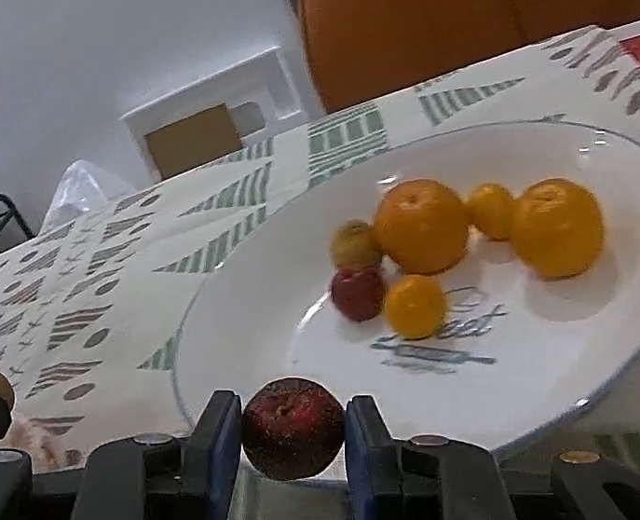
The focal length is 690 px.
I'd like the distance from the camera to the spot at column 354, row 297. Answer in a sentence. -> Measured from the camera, the spot at column 354, row 297 is 294 millimetres away.
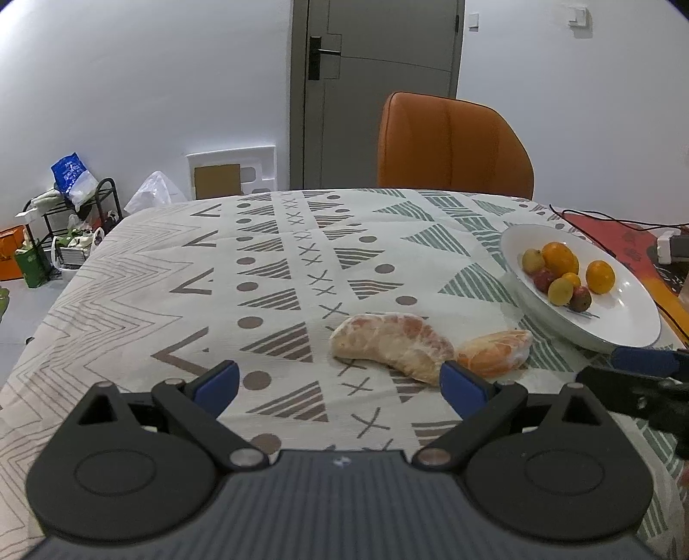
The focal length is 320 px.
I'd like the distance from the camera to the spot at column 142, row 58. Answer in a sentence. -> Measured from the camera, the spot at column 142, row 58 is 1029 millimetres away.
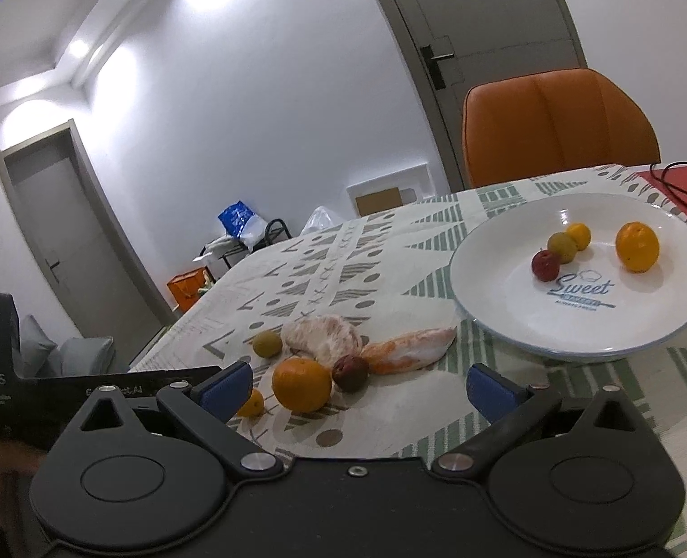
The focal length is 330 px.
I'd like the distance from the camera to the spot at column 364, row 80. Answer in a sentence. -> Measured from the camera, the spot at column 364, row 80 is 1454 millimetres away.
